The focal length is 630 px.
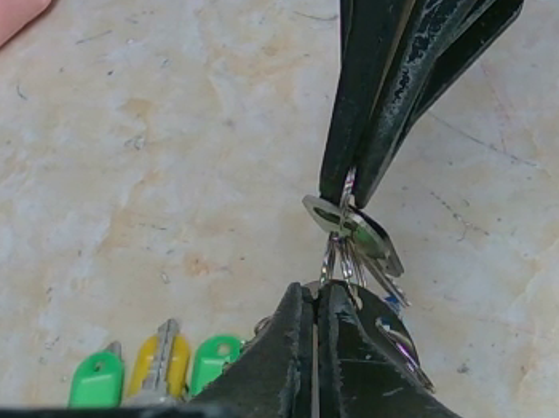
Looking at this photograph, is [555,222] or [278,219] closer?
[555,222]

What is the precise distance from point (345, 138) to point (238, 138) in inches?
7.20

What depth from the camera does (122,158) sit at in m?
0.332

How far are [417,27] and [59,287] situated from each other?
0.226m

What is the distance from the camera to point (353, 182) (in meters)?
0.147

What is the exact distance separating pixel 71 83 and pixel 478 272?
260 millimetres

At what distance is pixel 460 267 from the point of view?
0.251 meters

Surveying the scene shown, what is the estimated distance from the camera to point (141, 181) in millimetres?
320

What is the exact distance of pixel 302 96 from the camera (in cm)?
32.4

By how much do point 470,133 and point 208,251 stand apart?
0.434 ft

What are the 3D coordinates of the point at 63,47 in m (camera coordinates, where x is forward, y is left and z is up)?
(0.399, 0.135, 0.101)

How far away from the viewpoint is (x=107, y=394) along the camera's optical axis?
0.255 meters

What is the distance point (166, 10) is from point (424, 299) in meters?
0.250

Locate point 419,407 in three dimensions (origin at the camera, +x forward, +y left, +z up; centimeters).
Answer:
(7.9, -1.8, -2.6)

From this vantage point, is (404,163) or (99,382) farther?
(404,163)

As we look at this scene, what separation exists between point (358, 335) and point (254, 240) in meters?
0.175

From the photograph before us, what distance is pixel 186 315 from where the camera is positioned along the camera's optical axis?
0.890ft

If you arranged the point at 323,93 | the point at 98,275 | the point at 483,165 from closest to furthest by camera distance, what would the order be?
the point at 483,165
the point at 98,275
the point at 323,93

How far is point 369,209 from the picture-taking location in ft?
0.907

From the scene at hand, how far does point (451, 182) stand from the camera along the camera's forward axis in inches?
10.77

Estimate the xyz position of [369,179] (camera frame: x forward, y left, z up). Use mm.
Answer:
(146, -21, 7)

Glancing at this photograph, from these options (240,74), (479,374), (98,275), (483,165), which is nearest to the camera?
(479,374)

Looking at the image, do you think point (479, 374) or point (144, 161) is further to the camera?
point (144, 161)
